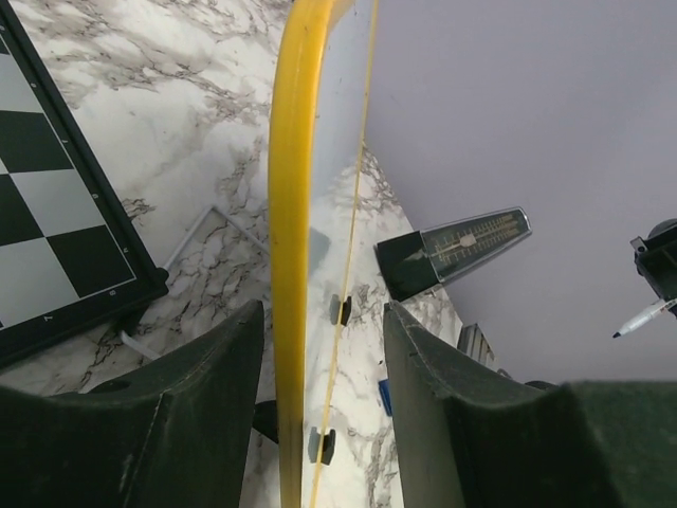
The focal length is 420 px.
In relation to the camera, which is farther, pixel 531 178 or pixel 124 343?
pixel 531 178

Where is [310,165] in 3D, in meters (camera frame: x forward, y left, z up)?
(0.061, 0.005, 0.014)

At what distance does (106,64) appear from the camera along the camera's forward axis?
31.7 centimetres

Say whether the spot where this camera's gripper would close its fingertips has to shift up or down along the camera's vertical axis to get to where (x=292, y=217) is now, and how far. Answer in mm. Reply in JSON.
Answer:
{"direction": "up", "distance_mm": 25}

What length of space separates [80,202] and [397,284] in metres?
0.427

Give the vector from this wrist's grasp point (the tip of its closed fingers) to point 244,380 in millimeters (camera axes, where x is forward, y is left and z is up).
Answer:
(-34, 21, -15)

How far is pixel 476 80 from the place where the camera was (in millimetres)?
741

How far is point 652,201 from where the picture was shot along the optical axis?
69.6 cm

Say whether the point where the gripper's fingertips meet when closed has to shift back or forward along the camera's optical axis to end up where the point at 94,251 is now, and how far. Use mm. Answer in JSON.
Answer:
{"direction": "forward", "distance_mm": 77}

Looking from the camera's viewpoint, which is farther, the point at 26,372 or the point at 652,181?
the point at 652,181

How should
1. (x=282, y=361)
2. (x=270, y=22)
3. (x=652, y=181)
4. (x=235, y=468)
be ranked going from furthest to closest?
(x=652, y=181) > (x=270, y=22) > (x=235, y=468) > (x=282, y=361)

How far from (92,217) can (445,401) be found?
9.28 inches

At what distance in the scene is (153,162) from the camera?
0.317 metres

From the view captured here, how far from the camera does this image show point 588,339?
31.58 inches

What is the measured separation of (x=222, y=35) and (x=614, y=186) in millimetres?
668

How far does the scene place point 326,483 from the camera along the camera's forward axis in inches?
13.11

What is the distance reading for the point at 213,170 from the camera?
0.373 metres

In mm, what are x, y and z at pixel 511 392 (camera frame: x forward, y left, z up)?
(71, -29, -23)

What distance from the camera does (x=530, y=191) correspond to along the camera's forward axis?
76.1cm

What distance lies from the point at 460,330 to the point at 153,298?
0.680m

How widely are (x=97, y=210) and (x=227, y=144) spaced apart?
0.193 meters

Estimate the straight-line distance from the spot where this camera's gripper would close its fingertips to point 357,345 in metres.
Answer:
0.320

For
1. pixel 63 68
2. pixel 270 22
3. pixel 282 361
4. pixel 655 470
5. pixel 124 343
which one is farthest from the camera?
pixel 270 22

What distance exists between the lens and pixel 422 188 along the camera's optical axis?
0.831 metres

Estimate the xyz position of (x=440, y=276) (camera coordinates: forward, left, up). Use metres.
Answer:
(0.568, -0.136, -0.024)

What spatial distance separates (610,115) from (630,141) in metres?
0.054
